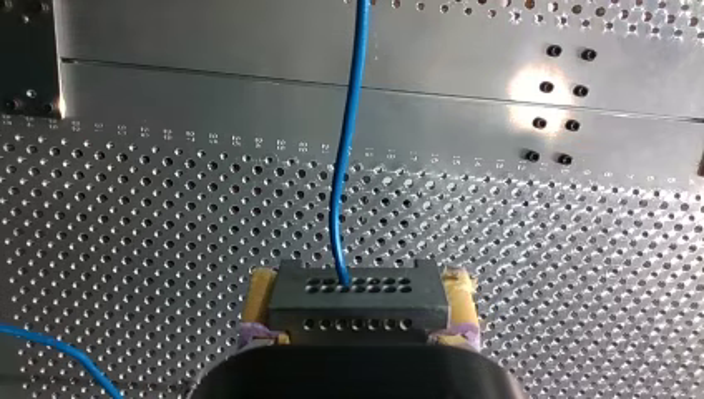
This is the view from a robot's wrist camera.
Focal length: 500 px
1. What's the depth of the point at (636, 72) in this frame, in centimeters? Just the number.
43
2. Where along the depth axis is the point at (533, 208), counting from the camera, in centimeters? Just the number.
47
3. Tell me the distance from the viewpoint to the point at (595, 296). Measure in centimeters. Just the number.
50
4. Estimate the camera's range to the point at (67, 313). Measure in centimeters. Just the number.
50
5. Can you tell how far the point at (77, 183) is from the camera, in centimeters? Just the number.
46
